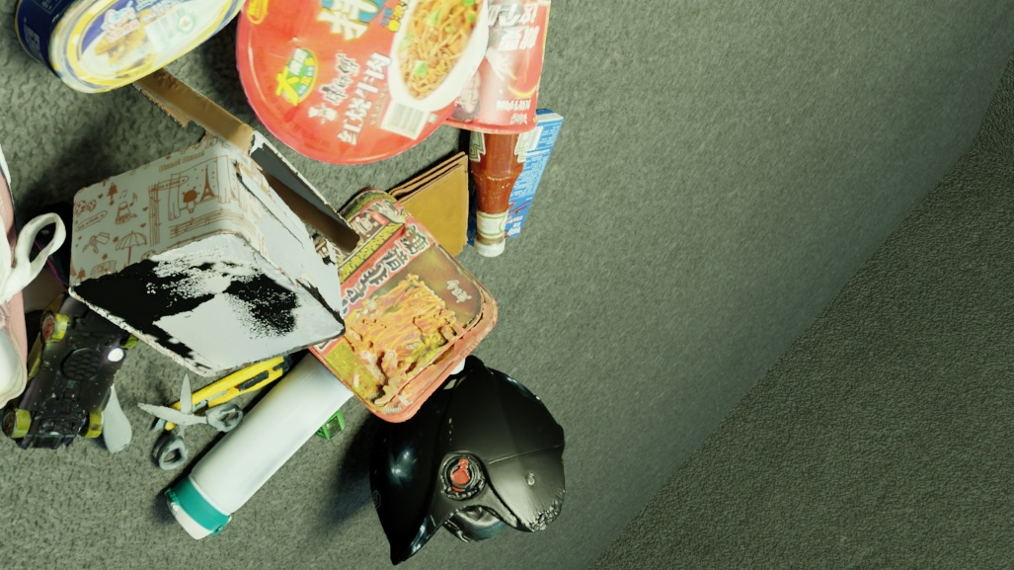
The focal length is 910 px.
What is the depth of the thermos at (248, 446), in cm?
95.1
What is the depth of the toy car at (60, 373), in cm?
67.3
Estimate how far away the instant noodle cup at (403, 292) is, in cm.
88.8
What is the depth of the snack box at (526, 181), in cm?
102.9
